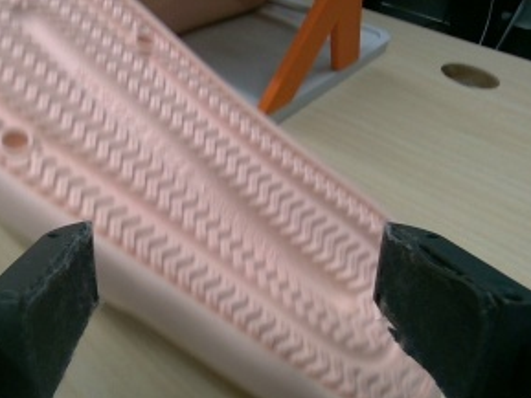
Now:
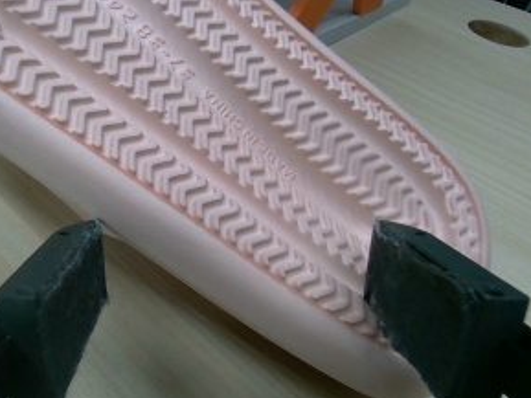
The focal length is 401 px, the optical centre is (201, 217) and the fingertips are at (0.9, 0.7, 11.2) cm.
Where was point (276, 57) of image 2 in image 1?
[261, 157]
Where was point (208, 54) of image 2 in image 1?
[205, 158]
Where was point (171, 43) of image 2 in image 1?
[175, 149]
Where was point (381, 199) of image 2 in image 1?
[353, 272]
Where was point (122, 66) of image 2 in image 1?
[136, 172]
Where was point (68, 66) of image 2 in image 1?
[95, 174]
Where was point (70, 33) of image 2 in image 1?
[95, 147]
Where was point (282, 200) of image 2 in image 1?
[269, 278]
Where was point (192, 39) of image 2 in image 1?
[191, 146]
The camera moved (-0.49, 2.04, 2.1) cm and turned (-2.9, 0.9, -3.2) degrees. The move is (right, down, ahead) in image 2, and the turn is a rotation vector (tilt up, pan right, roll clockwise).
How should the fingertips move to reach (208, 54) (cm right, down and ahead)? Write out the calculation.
In image 1: (205, 158)
Lens distortion: small
With the camera's turn undone = (205, 158) rotated by (2.9, -0.9, 3.2) degrees = (203, 137)
Disparity in y = 137 - 54 = 83 px
Pixels from centre = 137 - 217 = -80 px
Depth = (focal length · move down - pixels from centre · move ahead) / disparity = (401 · 2.04 - (-80) · 2.1) / 83 = (818.04 - (-168)) / 83 = 986.04 / 83 = 11.9 cm
Right of the camera = (x - centre x) · depth / focal length = (208 - 201) · 11.9 / 401 = 0.2 cm
Down from the camera = (y - centre y) · depth / focal length = (54 - 217) · 11.9 / 401 = -4.8 cm
From the fingertips = (right, down, depth) - fingertips = (0.2, -4.8, 11.9) - (0.9, 0.7, 11.2) = (-0.7, -5.5, 0.7) cm
Between the fingers? no
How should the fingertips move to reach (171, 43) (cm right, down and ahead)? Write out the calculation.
In image 1: (175, 149)
Lens distortion: small
With the camera's turn undone = (175, 149) rotated by (2.9, -0.9, 3.2) degrees = (173, 126)
Disparity in y = 126 - 43 = 83 px
Pixels from centre = 126 - 217 = -91 px
Depth = (focal length · move down - pixels from centre · move ahead) / disparity = (401 · 2.04 - (-91) · 2.1) / 83 = (818.04 - (-191.1)) / 83 = 1009.14 / 83 = 12.2 cm
Right of the camera = (x - centre x) · depth / focal length = (171 - 201) · 12.2 / 401 = -0.9 cm
Down from the camera = (y - centre y) · depth / focal length = (43 - 217) · 12.2 / 401 = -5.3 cm
From the fingertips = (right, down, depth) - fingertips = (-0.9, -5.3, 12.2) - (0.9, 0.7, 11.2) = (-1.8, -6.0, 1.0) cm
Between the fingers? no
